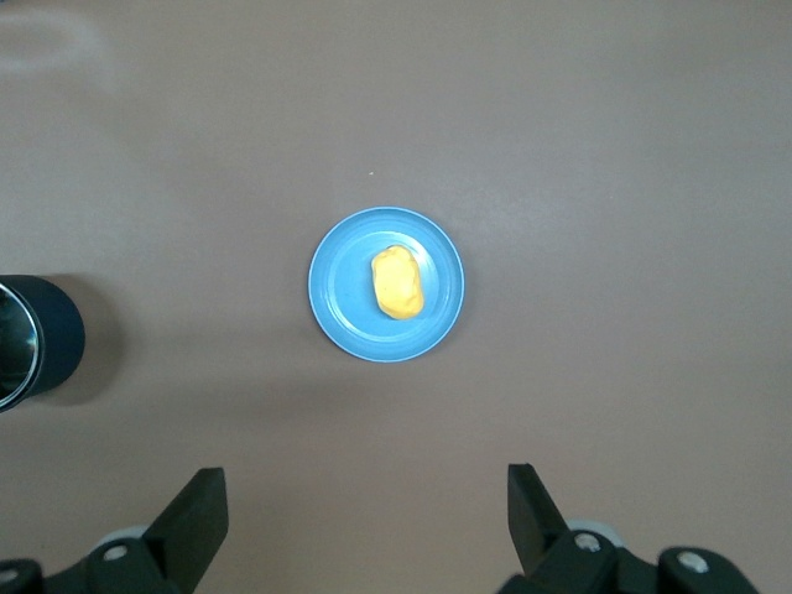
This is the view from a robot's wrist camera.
### Would placing the light-blue plate at [348, 312] require less free space than placing the yellow potato? Answer in JSON.
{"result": "no"}

### If a label said the yellow potato is shorter than the light-blue plate at [348, 312], would the label be inaccurate? Answer in JSON.
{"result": "no"}

